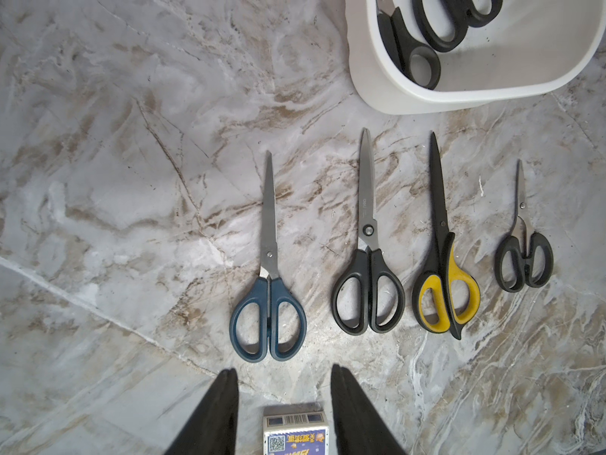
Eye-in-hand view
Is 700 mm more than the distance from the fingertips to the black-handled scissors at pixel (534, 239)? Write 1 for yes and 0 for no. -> 1
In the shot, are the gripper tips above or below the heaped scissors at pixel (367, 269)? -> Below.
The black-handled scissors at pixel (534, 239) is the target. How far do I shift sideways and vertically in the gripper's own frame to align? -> 9.2 in right and 1.0 in down.
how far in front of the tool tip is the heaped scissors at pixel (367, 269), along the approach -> 5.0 in.
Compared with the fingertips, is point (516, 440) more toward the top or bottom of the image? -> Bottom.
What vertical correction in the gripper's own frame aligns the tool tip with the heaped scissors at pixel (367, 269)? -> 1.6 in down.
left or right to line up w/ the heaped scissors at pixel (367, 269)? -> Right.
